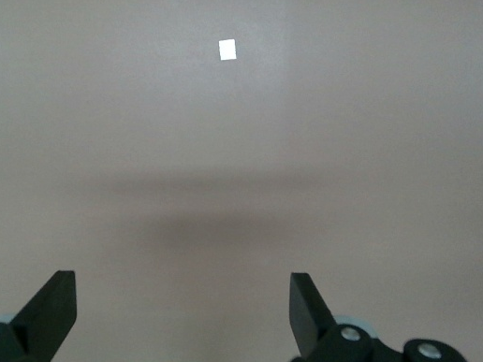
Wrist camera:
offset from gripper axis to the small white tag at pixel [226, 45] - 4 cm to the right and 18 cm up
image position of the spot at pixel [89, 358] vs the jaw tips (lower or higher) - lower
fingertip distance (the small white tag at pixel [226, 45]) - 45 cm
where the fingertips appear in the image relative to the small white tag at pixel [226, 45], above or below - below
